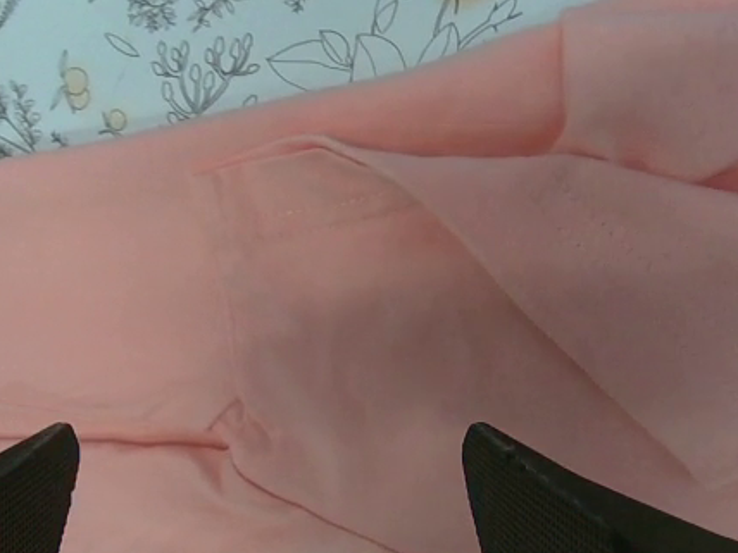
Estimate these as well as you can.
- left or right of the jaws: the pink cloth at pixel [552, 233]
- Right.
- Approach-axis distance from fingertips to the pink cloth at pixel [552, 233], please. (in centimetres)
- Approximately 4.8 centimetres.
